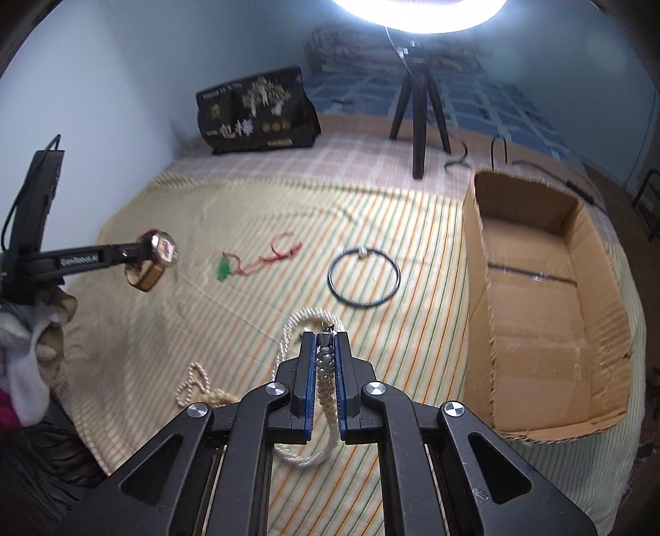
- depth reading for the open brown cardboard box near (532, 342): 169mm.
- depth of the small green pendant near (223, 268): 278mm.
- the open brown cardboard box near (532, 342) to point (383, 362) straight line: 146mm.
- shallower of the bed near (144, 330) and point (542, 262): Point (542, 262).
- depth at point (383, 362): 195mm.
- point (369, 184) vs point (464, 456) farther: Point (369, 184).
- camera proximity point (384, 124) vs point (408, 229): Point (408, 229).
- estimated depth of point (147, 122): 389mm.
